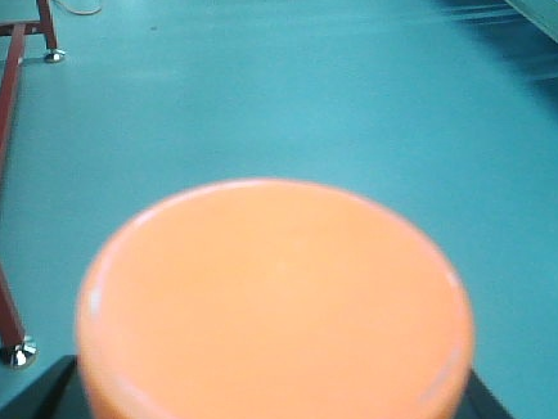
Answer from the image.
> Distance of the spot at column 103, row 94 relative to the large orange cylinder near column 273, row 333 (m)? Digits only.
2.13
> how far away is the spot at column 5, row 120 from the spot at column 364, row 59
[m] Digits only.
1.26
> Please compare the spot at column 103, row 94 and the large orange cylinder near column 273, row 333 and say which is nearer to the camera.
large orange cylinder near column 273, row 333
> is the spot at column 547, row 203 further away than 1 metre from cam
yes
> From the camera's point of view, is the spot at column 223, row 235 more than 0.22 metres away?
no
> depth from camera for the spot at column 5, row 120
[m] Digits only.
1.76
